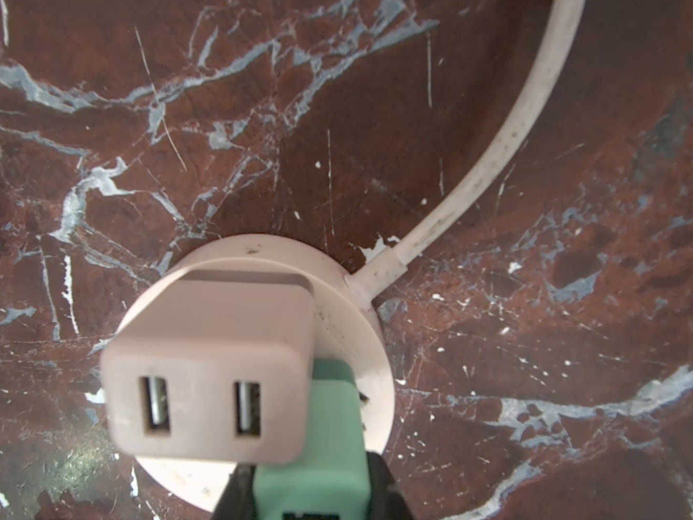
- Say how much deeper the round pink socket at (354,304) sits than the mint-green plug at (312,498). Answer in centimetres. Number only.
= 3.9
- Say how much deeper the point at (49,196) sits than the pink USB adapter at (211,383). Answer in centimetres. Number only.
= 5.9
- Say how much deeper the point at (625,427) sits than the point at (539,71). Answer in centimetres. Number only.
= 5.8
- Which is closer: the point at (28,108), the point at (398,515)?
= point at (398,515)
